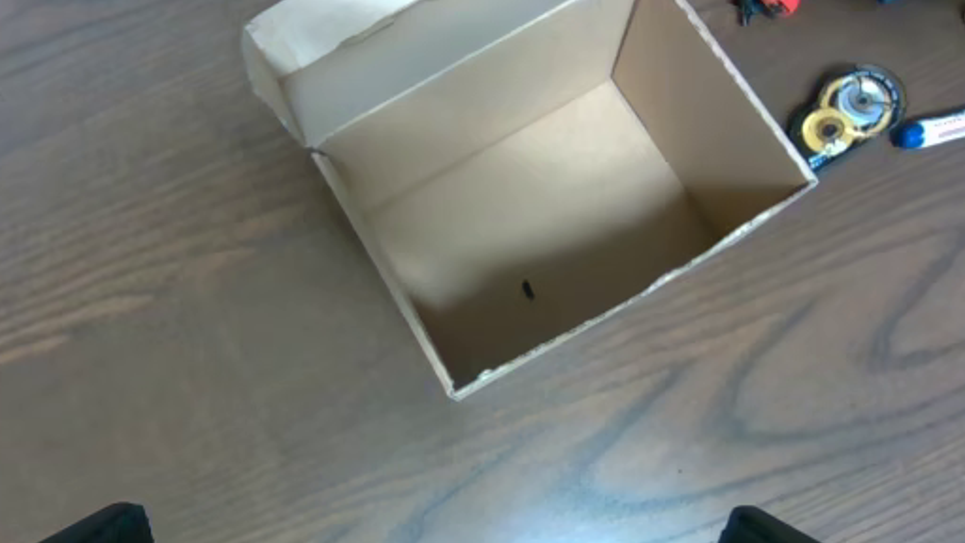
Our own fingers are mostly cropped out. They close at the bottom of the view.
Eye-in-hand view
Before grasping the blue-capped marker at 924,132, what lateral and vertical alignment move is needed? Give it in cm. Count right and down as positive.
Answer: [+28.8, -1.6]
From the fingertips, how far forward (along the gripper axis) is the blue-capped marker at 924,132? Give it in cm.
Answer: 29.4
